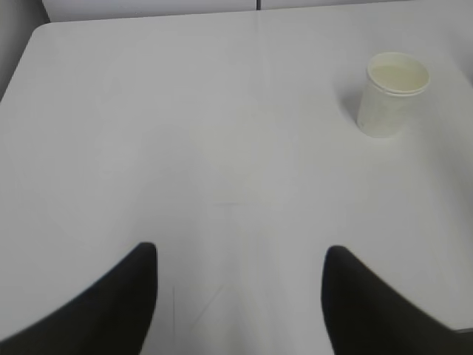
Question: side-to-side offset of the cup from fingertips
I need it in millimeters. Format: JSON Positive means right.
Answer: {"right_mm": 180}

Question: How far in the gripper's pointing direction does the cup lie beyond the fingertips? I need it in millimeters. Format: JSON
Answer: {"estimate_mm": 326}

